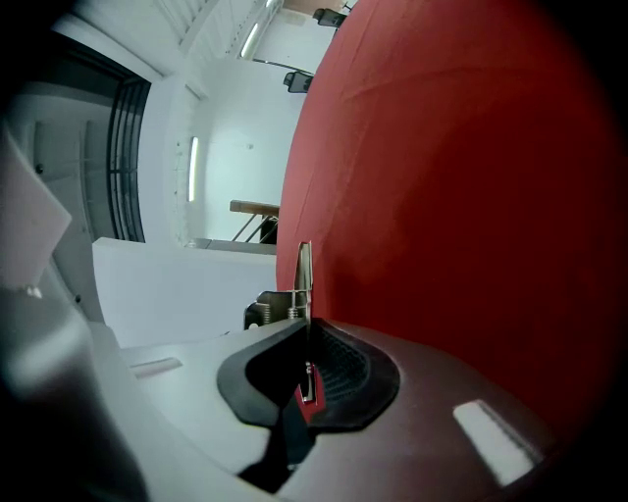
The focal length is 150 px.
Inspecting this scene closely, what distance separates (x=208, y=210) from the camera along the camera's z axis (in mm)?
2802

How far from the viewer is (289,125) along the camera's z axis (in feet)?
8.041

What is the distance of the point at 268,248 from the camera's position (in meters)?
0.942

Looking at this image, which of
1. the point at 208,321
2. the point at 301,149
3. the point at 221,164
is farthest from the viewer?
the point at 221,164

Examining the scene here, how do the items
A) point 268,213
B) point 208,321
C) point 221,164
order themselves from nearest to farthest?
1. point 208,321
2. point 268,213
3. point 221,164

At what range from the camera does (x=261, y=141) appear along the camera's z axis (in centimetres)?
248.5

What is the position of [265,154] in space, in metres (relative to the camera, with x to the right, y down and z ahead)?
(-0.991, -1.881, 2.623)

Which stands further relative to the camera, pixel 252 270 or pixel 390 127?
pixel 252 270

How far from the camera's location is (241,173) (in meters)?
2.670

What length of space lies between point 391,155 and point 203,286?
957 mm

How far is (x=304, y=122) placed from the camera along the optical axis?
1.155ft

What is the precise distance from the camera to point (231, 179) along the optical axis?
2668 millimetres

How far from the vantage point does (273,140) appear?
253.0 cm

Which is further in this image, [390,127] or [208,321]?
[208,321]

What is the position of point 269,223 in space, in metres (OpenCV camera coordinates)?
(-0.687, -0.375, 2.179)

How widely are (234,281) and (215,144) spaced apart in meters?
3.076

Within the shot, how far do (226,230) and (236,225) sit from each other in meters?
0.295

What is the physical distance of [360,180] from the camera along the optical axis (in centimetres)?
11.4

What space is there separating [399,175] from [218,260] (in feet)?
2.903

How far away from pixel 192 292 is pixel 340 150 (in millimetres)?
976

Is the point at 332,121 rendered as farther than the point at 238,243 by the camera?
No

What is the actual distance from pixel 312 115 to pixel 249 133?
3087 millimetres

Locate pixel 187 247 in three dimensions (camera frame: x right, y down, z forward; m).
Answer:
(-0.736, -0.001, 0.710)
